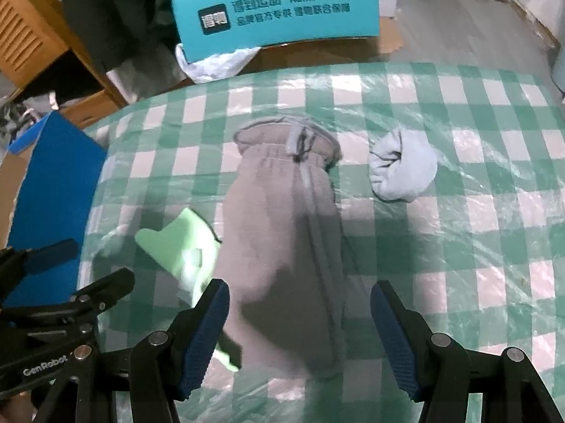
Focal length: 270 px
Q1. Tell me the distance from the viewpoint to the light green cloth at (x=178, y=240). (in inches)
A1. 10 inches

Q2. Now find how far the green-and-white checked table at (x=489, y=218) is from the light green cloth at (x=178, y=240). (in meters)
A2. 0.30 meters

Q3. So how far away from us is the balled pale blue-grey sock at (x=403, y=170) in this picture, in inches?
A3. 8 inches

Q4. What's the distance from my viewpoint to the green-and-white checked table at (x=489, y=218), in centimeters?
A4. 21 centimeters

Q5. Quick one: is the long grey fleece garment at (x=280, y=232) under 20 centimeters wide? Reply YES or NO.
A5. YES

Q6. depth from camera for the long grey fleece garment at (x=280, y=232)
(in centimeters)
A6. 21 centimeters

